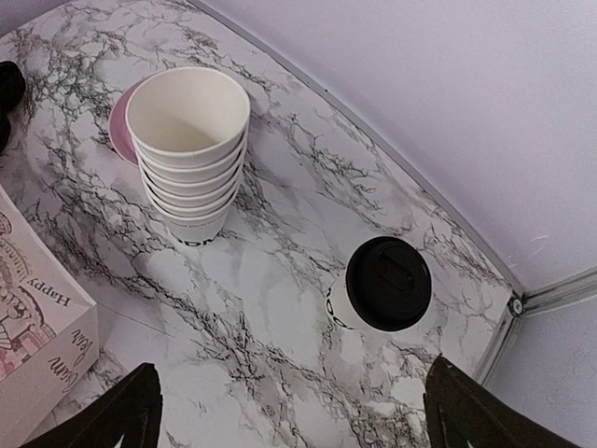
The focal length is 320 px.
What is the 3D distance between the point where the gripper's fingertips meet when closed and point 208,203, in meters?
0.184

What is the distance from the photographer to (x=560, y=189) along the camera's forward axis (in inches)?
13.37

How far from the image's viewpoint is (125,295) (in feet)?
1.056

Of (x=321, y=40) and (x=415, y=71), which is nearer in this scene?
(x=415, y=71)

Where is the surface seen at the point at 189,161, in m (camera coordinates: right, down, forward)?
(-0.064, -0.038, 0.194)

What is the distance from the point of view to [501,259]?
1.561 ft

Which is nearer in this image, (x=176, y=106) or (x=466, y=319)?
(x=176, y=106)

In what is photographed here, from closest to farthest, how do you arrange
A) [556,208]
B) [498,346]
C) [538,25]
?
[538,25] < [556,208] < [498,346]

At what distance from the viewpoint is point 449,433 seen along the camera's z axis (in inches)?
3.00

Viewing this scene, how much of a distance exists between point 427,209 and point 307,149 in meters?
0.208

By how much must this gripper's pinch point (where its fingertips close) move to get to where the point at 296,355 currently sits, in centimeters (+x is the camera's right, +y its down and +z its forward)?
(0.5, 9.7, 24.7)

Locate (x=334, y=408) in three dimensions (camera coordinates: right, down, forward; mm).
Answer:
(49, 212, 322)

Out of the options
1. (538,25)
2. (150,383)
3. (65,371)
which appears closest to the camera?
(150,383)

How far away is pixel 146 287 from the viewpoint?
0.333m

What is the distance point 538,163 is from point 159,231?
506mm

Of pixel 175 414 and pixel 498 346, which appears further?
pixel 498 346

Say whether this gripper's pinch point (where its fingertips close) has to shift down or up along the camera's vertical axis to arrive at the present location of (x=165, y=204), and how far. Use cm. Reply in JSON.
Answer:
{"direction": "up", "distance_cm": 6.5}

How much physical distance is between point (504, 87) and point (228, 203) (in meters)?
0.369

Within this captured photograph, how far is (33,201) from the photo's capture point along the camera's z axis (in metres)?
0.333

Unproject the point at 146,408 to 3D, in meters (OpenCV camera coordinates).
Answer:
(-0.044, 0.057, 0.081)

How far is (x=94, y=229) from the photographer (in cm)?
34.3

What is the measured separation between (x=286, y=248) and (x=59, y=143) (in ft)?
1.193

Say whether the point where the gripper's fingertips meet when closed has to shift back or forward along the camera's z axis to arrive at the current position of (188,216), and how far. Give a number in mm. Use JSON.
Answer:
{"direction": "forward", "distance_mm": 168}

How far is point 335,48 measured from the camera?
478mm

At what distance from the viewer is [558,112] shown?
288 millimetres

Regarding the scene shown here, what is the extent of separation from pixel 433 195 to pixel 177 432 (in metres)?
0.487

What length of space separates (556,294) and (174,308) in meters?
0.579
